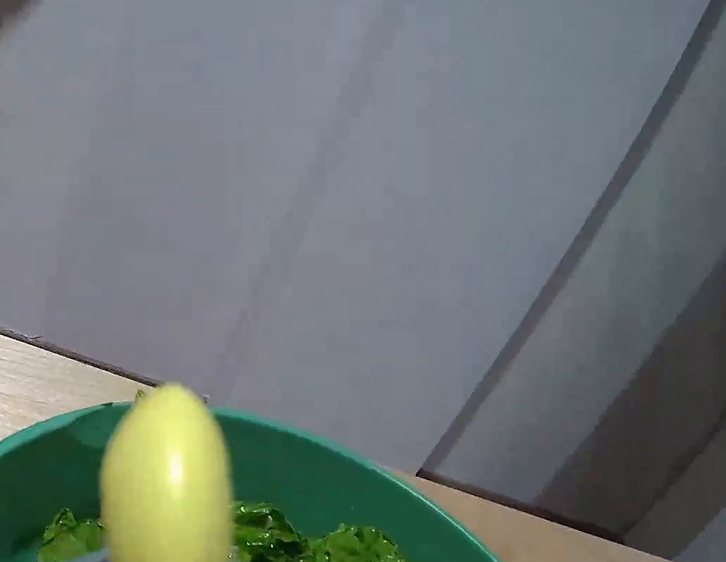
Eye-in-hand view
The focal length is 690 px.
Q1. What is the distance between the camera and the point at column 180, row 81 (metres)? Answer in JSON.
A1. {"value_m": 1.38}

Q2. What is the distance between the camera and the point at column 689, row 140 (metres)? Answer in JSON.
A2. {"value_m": 1.60}

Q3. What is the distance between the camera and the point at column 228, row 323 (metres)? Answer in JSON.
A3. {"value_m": 1.61}

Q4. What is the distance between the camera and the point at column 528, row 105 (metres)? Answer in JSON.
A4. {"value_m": 1.32}

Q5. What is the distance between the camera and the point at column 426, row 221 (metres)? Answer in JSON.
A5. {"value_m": 1.40}

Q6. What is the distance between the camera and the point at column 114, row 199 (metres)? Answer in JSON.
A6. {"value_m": 1.47}

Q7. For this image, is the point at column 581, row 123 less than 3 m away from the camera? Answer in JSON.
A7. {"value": true}

